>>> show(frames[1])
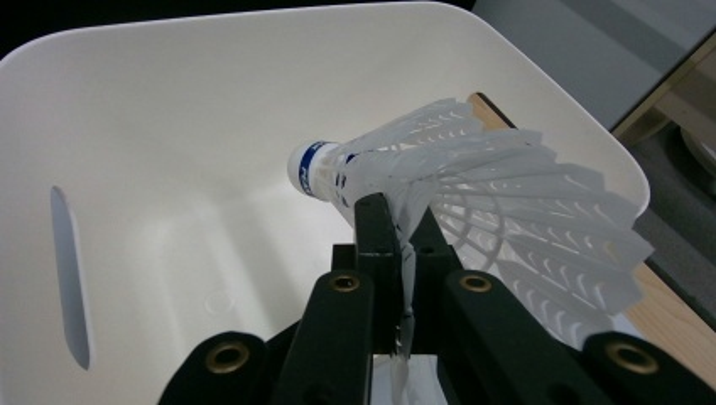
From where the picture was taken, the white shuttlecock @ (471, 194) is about 157 mm away.
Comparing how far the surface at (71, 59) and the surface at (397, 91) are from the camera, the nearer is the surface at (71, 59).
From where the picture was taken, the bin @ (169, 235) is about 261 mm away.
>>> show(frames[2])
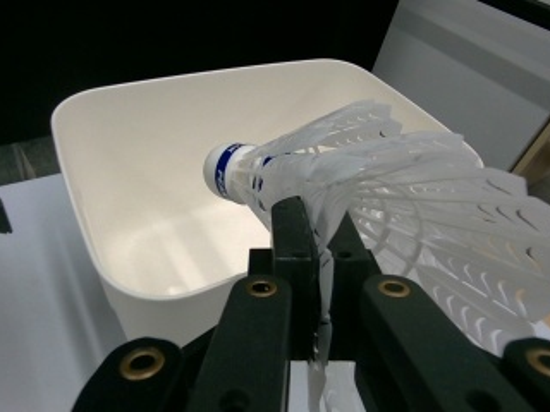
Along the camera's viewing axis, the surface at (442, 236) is 141 mm out.
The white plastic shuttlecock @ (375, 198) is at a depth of 149 mm.
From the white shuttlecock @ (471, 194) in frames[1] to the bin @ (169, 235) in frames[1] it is 212 mm.
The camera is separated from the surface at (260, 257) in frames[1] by 267 mm.
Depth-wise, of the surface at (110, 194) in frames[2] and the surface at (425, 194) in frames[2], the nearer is the surface at (425, 194) in frames[2].
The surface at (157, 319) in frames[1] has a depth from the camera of 225 mm.
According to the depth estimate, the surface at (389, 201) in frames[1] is 116 mm from the camera.
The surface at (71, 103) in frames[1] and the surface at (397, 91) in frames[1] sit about 208 mm from each other.
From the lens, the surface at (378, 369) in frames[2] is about 67 mm away.
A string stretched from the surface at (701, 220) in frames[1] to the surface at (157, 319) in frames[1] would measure 1752 mm.
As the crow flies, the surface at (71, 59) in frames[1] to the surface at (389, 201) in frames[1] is 161 mm.
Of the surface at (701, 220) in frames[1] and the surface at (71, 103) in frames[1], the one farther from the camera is the surface at (701, 220) in frames[1].
